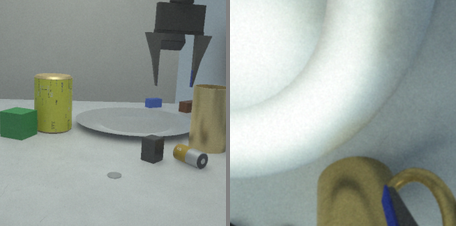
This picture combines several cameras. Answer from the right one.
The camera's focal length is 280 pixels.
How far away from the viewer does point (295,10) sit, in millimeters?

160 millimeters.

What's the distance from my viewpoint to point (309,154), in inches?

7.8 inches.

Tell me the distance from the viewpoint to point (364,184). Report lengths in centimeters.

19.3 centimeters.

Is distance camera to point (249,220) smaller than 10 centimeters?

Nope.

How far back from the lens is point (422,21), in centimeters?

15.9 centimeters.

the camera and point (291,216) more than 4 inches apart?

Yep.

